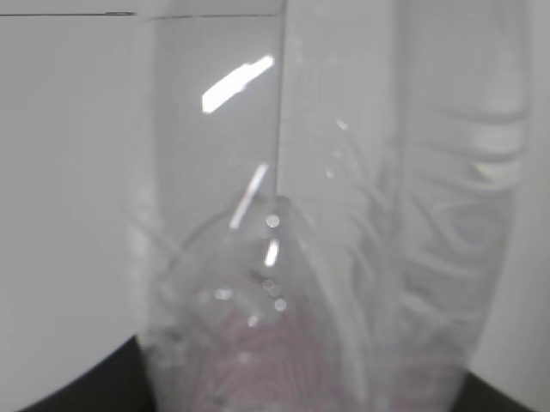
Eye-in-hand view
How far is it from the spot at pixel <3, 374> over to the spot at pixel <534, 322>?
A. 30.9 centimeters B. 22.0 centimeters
A. 30.9 centimeters
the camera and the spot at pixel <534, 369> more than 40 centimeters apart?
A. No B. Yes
A. No
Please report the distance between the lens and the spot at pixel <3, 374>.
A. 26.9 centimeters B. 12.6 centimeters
A. 26.9 centimeters
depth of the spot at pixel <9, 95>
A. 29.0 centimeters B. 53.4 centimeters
A. 29.0 centimeters
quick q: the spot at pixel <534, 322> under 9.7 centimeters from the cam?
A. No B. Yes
A. No
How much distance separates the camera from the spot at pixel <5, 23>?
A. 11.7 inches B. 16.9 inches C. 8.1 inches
A. 11.7 inches
